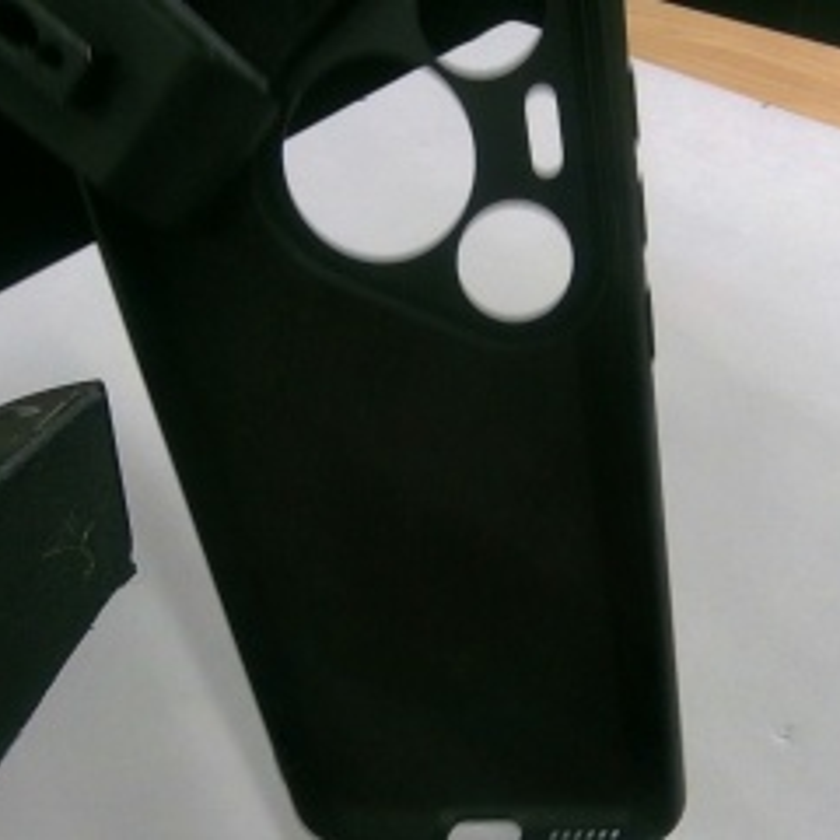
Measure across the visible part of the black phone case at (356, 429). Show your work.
Physical size ≈ 7.9 cm
Endpoints: (169, 443), (651, 408)
Size in pixels = √((651 - 169)² + (443 - 408)²) = 483 px
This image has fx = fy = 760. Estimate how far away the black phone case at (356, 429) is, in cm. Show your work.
Distance from the camera = focal length × physical size / size in pixels = 760 × 7.9 / 483 = 12.4 cm
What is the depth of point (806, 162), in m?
0.354
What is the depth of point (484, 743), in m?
0.149
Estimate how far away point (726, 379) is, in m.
0.279
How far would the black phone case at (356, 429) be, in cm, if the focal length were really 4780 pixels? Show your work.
Distance from the camera = focal length × physical size / size in pixels = 4780 × 7.9 / 483 = 78.2 cm
